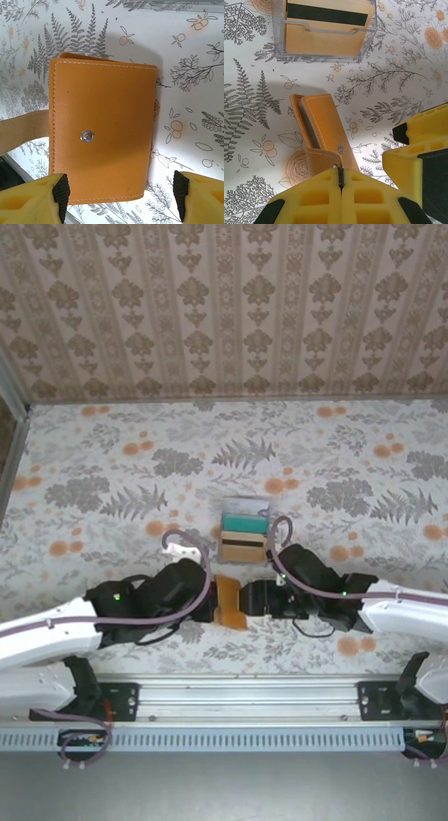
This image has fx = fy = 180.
How far should the hand move laterally to line up with the orange card holder @ column 101, row 140?
0.5 inches to the left
How far must the jaws travel forward to reach the level of the orange card holder @ column 101, row 140?
A: 5.9 inches
B: 2.4 inches
C: 1.5 inches
D: 3.8 inches
C
